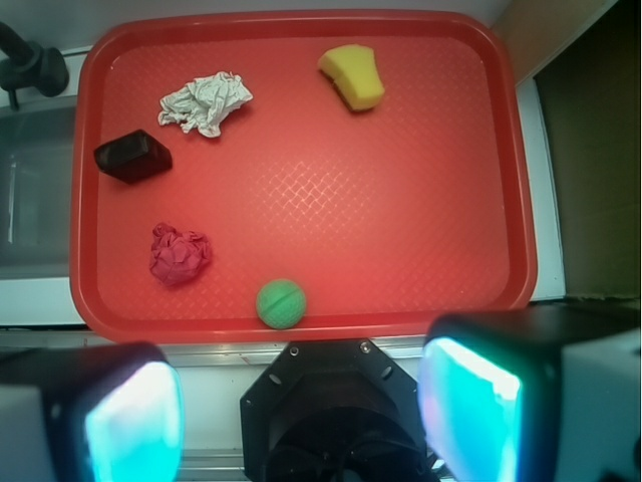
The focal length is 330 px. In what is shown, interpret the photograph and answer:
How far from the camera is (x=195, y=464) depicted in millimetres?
274

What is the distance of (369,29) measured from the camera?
1.012ft

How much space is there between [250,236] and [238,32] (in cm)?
19.6

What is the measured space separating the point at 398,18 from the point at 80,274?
37.2 centimetres

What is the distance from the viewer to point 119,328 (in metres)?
0.272

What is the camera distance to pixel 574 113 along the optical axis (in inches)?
11.01

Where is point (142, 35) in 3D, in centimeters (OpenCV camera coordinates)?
(-15.5, -20.2, 30.0)

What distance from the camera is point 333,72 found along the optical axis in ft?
0.962

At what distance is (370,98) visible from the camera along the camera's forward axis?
0.287 meters

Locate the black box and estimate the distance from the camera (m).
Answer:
[132,157], 0.256 m

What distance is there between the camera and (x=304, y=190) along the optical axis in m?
0.295

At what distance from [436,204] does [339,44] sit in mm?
179

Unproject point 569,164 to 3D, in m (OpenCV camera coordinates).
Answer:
(0.250, -0.077, 0.293)

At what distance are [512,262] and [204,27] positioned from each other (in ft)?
1.178

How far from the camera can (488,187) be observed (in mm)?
301
